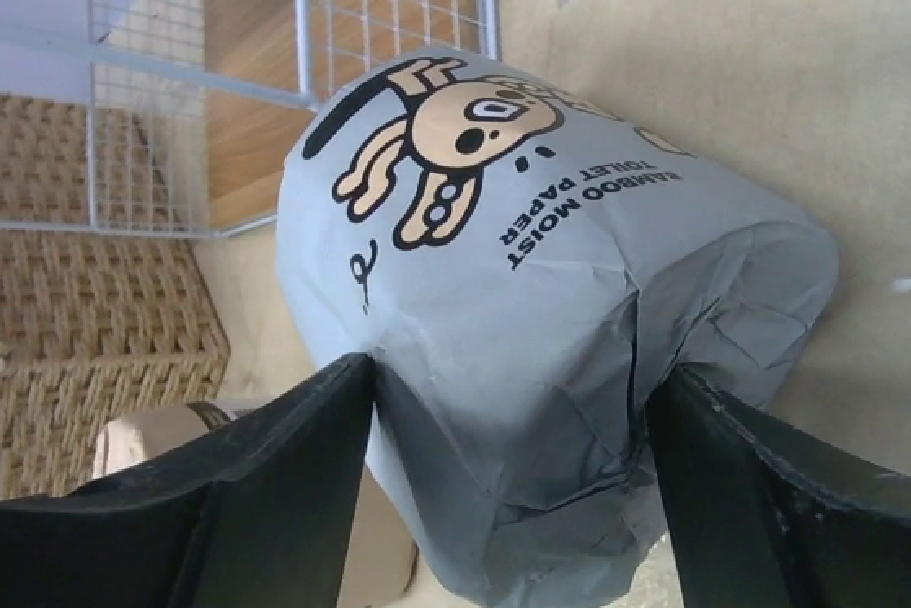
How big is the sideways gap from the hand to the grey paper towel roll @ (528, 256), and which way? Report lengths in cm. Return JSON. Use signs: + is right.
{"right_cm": 0.4}

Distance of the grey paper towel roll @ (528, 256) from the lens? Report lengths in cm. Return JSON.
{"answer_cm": 11.6}

